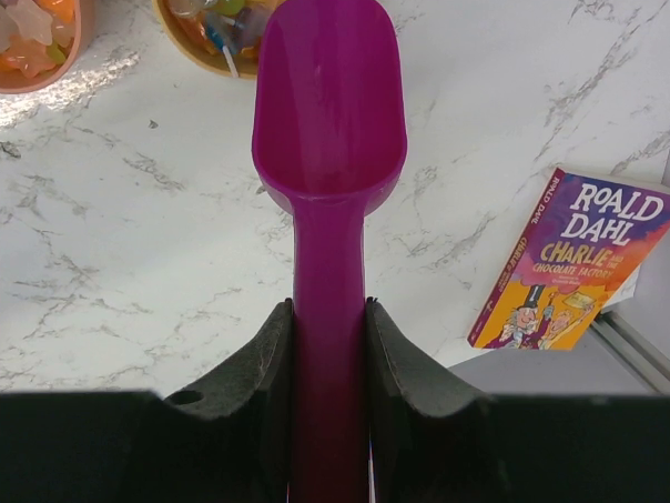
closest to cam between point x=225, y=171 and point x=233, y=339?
Point x=225, y=171 is the nearer one.
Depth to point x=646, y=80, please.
It's about 333 millimeters away.
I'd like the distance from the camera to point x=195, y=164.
It's 284 millimeters away.
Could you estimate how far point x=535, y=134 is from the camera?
Looks like 336 millimeters.
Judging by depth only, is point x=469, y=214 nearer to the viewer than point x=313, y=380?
No.
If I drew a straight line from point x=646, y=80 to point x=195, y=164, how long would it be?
Just about 345 millimeters.
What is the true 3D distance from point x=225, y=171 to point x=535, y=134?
Around 237 millimeters.
